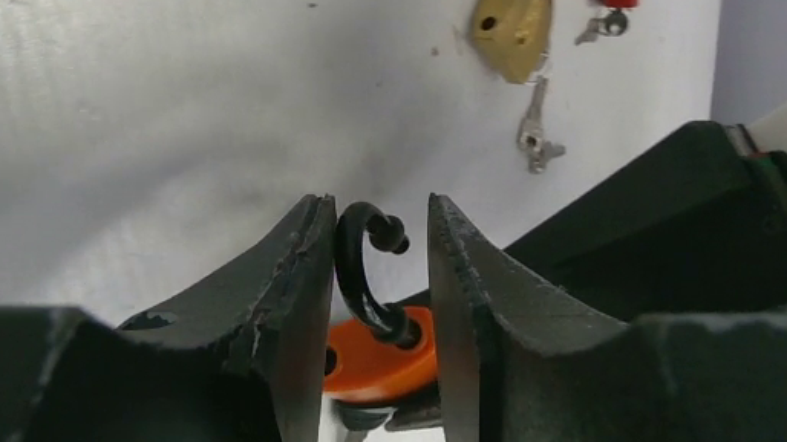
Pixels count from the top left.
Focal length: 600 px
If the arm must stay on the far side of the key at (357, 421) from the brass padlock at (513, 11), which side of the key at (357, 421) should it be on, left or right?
left
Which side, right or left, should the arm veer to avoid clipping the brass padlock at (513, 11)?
left
